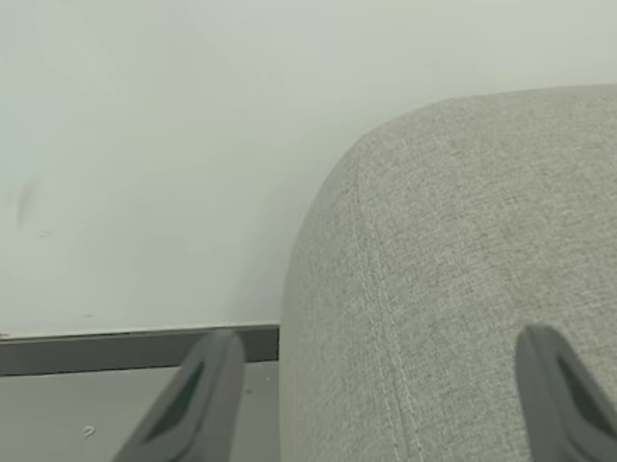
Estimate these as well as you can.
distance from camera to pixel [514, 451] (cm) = 16.6
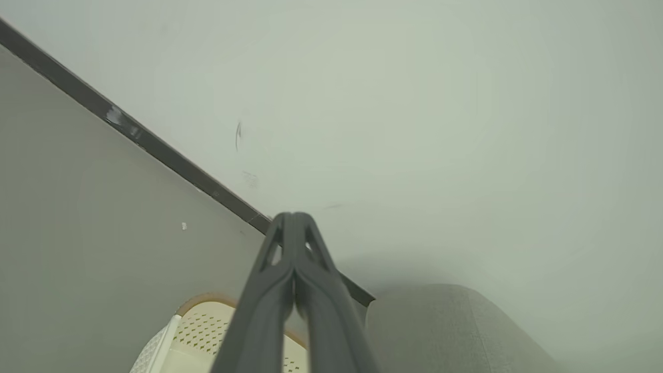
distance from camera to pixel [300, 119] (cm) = 56.4
